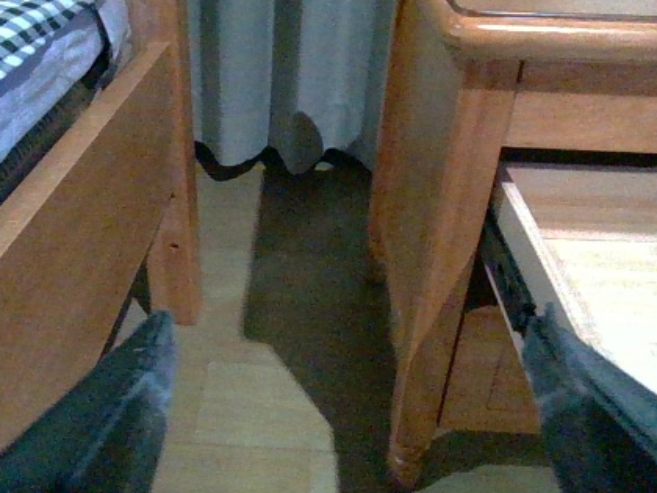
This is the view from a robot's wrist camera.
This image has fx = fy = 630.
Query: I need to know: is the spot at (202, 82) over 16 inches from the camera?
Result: Yes.
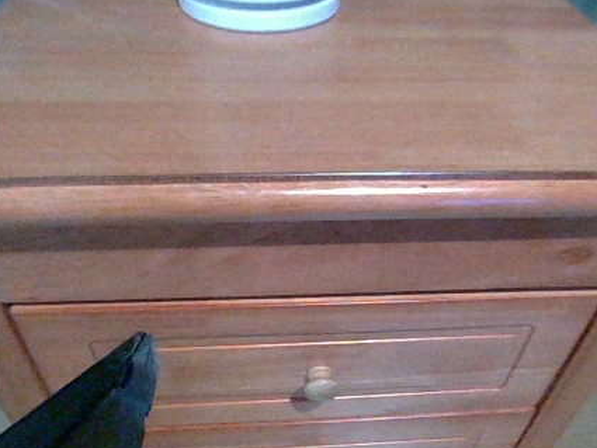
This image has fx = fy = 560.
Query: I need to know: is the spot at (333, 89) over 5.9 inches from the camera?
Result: Yes.
